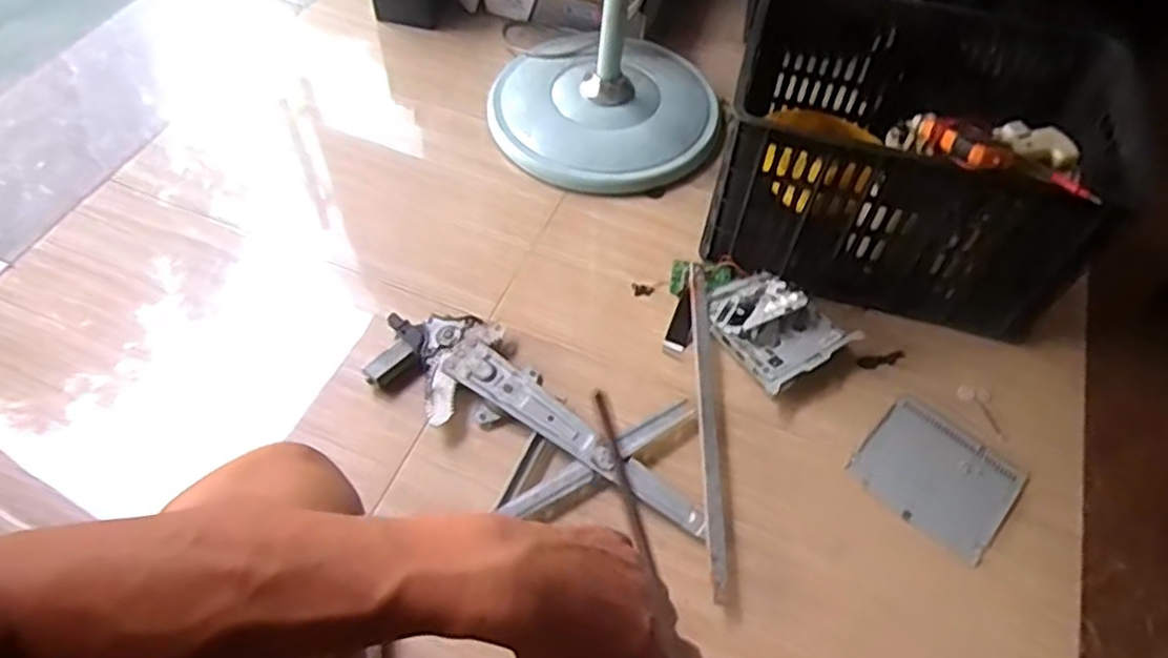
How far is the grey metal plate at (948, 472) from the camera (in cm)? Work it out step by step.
Opposite edges: (869, 432), (1004, 521)
True size ~ 20.2 cm
Apparent size = sqrt((1004 - 869)**2 + (521 - 432)**2) = 162 px
Focal length ~ 750 px
Distance = focal length * true size / apparent size = 750 * 20.2 / 162 = 93.5 cm
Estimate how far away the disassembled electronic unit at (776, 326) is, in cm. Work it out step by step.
Opposite edges: (733, 280), (817, 368)
True size ~ 16.9 cm
Apparent size = sqrt((817 - 733)**2 + (368 - 280)**2) = 122 px
Distance = focal length * true size / apparent size = 750 * 16.9 / 122 = 103.9 cm
